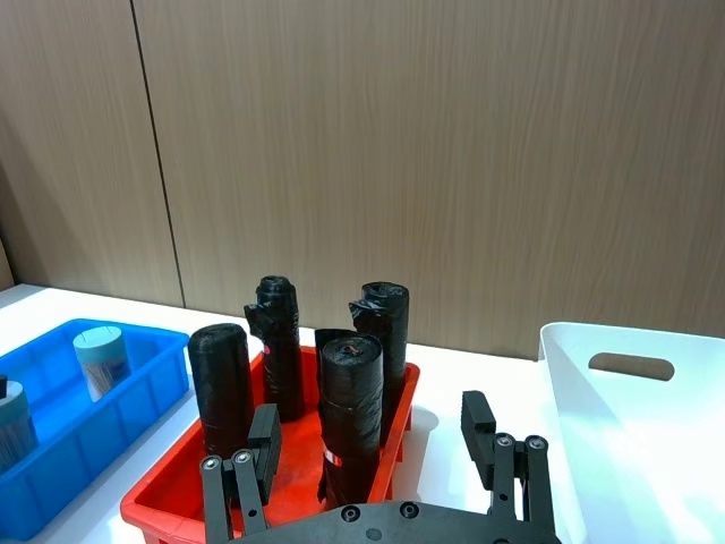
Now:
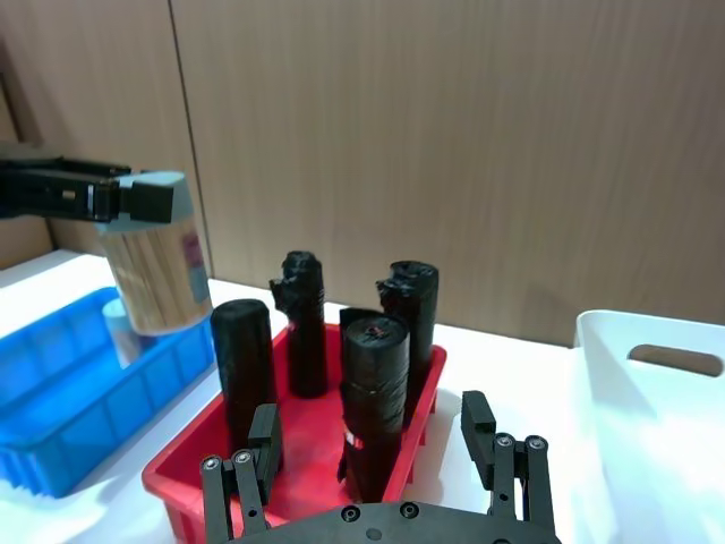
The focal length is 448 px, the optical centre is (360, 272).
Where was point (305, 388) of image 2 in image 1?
[282, 410]
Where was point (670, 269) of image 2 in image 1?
[622, 281]
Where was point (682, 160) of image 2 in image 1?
[625, 181]
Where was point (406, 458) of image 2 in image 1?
[384, 474]
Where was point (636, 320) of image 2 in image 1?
[593, 330]
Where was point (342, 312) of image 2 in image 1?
[317, 333]
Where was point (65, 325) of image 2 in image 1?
[33, 360]
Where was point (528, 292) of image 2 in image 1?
[494, 309]
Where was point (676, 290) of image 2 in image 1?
[629, 301]
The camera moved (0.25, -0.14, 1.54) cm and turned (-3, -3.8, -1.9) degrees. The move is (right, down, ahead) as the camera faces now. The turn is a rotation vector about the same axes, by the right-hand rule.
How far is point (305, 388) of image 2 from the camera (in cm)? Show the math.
Same point in image 1: (282, 410)
Lens distortion: small
With the camera's turn undone = (282, 410) rotated by (3, 3.8, 1.9) degrees = (309, 381)
Disparity in y = 381 - 388 = -7 px, too small to triangulate
Estimated depth ≈ 48.0 cm
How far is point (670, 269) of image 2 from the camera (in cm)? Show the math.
Same point in image 1: (622, 281)
Lens distortion: small
With the camera's turn undone = (622, 281) rotated by (3, 3.8, 1.9) degrees = (663, 267)
Disparity in x = 663 - 670 = -7 px, too small to triangulate
Estimated depth ≈ 49.5 cm
